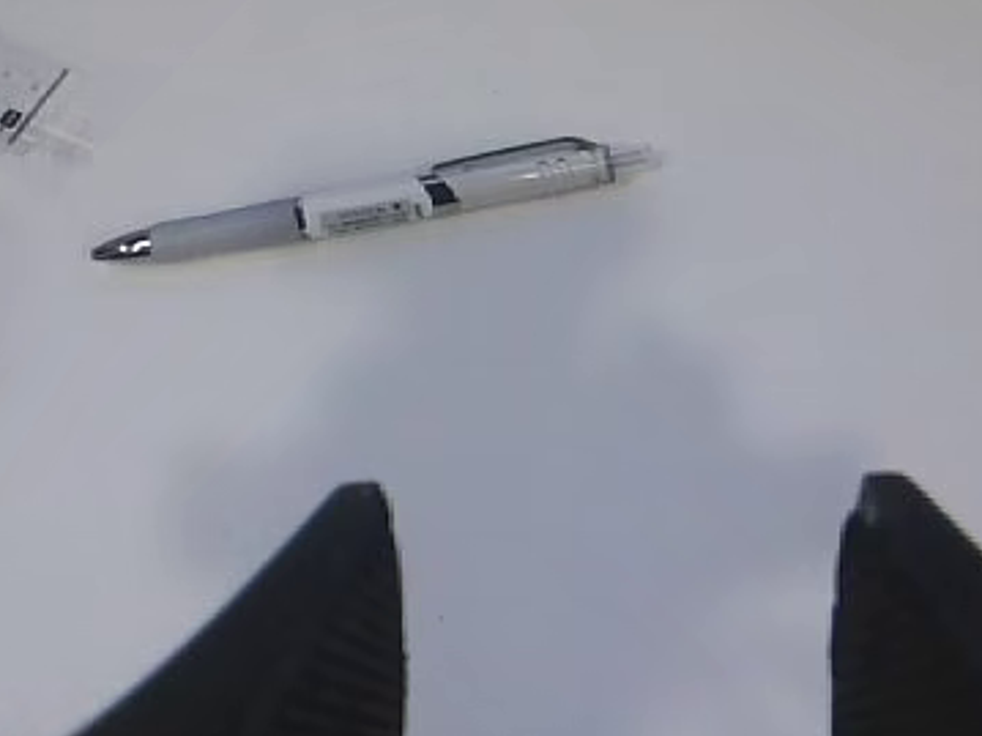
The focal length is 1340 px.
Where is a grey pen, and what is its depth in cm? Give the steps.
Pixel: (559, 165)
Opposite edges: (94, 258), (649, 148)
Size in pixels = √((649 - 94)² + (258 - 148)²) = 566 px
Physical size ≈ 15.0 cm
Depth = focal length · physical size / size in pixels = 1340 · 15.0 / 566 = 35.5 cm
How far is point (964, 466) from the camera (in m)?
0.337
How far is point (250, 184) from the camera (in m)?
0.369
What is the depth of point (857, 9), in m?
0.388
